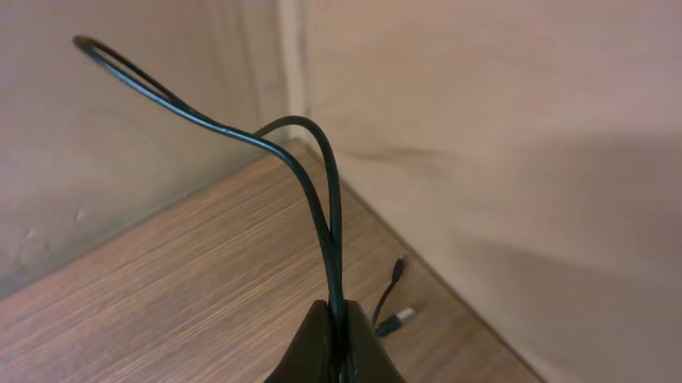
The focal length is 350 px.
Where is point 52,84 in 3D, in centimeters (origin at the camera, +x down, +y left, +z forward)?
(-7.1, 19.1, 22.9)

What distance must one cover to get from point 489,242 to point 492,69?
0.117m

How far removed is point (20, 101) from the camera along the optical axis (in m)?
0.224

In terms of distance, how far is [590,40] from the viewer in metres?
0.133

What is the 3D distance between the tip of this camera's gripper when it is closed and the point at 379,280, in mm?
217

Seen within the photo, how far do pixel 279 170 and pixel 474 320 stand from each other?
9.27 inches

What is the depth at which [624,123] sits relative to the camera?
13.8 cm

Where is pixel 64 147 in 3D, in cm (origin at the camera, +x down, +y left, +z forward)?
(-3.3, 20.7, 26.0)

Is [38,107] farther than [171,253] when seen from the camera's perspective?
No

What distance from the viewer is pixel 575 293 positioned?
0.647 feet

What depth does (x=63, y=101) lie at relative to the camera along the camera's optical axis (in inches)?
9.42

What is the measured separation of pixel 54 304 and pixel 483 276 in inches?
13.60

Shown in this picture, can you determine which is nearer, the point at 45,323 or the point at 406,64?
the point at 406,64

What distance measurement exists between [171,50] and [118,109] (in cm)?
6.2

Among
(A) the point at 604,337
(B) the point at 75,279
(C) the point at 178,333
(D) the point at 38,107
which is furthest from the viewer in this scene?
(B) the point at 75,279

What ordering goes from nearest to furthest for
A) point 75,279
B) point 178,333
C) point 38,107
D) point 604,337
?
1. point 604,337
2. point 38,107
3. point 178,333
4. point 75,279

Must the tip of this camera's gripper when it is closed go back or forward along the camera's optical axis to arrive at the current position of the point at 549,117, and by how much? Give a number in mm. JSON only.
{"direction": "forward", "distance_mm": 66}

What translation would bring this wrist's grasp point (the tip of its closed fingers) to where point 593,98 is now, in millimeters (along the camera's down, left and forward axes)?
(-73, -107, 48)

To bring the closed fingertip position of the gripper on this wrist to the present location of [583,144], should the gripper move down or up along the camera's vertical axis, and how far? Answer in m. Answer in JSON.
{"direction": "up", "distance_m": 0.056}

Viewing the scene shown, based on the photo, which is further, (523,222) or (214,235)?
(214,235)

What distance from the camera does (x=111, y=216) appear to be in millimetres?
328

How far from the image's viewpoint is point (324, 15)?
0.851 feet

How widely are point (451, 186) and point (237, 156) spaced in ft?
0.776

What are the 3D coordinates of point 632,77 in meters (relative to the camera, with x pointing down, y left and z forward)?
(-0.043, -0.111, 0.129)

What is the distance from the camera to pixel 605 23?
12.7 centimetres

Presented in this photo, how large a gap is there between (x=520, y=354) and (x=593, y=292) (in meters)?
0.103

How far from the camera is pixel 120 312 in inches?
11.09
